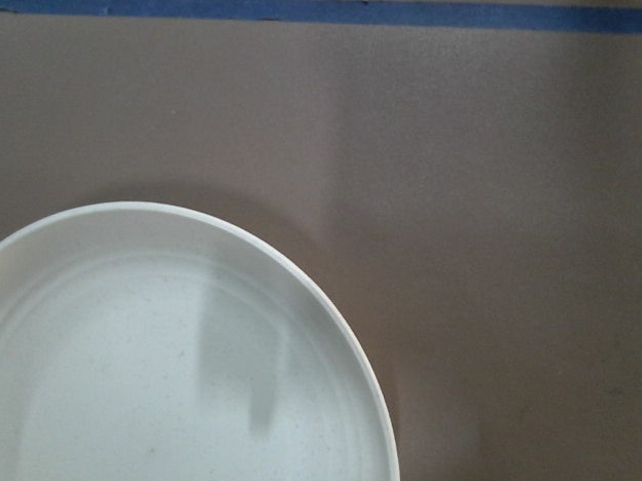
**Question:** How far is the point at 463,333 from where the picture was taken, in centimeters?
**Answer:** Somewhere near 18.2 cm.

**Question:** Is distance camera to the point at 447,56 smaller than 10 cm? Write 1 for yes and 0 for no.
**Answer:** 0

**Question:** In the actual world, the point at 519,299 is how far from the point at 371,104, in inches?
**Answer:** Close to 3.8 in.

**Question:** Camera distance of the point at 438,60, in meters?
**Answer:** 0.189 m from the camera.

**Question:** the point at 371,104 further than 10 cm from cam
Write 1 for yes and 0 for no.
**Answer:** 1

